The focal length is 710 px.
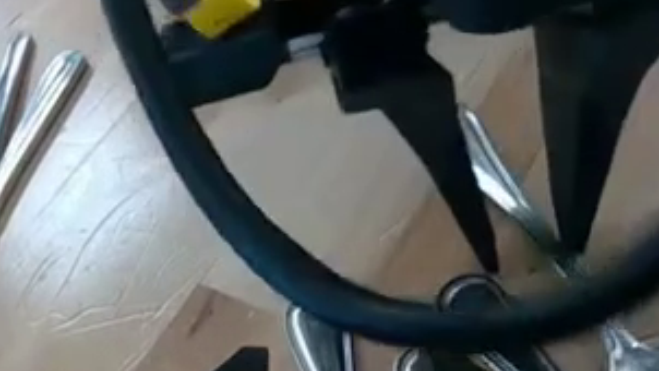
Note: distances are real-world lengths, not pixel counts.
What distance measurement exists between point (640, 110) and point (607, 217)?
5.1 cm

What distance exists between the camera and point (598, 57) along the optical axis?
0.189m

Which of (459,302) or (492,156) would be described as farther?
(492,156)

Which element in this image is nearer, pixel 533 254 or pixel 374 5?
pixel 374 5

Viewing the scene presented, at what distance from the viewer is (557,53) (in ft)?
0.699

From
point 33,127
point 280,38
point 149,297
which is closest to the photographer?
point 280,38

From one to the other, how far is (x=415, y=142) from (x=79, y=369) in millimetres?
133

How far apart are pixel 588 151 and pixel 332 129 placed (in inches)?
4.28

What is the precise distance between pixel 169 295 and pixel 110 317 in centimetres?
2.2

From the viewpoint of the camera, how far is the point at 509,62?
29.4 cm

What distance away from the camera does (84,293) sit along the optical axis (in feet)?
0.824

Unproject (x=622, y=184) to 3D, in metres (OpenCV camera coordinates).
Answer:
(0.096, 0.000, 0.241)

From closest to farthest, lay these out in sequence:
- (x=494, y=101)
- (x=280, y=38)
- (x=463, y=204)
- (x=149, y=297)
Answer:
(x=280, y=38) → (x=463, y=204) → (x=149, y=297) → (x=494, y=101)

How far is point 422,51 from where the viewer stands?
7.35 inches

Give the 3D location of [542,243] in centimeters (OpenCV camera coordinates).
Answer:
(6.7, 1.9, 22.8)

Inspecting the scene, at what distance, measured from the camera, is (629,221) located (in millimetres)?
231

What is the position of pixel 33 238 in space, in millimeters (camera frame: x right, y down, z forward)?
(-119, 21, 276)

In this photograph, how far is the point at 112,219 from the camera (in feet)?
0.900

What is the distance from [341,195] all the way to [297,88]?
0.067 meters

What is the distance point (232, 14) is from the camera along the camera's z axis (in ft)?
0.592

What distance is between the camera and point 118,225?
0.892ft

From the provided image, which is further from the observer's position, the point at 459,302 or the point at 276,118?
the point at 276,118

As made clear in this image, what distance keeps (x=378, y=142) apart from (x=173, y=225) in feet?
0.278
